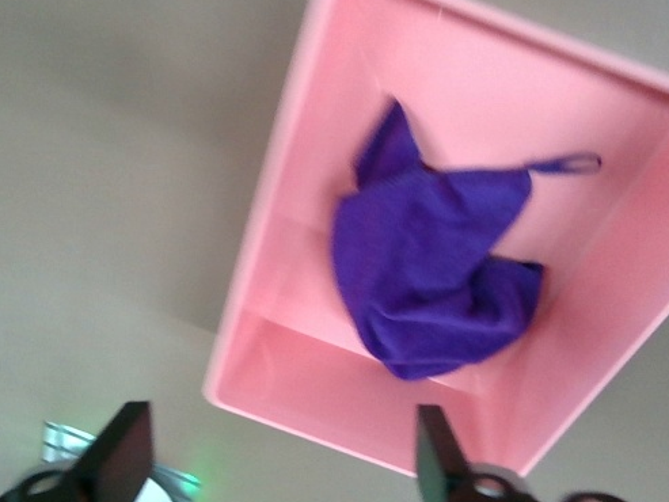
Input: Pixel [194, 257] farther than pixel [520, 59] by, in inches?
Output: Roughly 4.9 in.
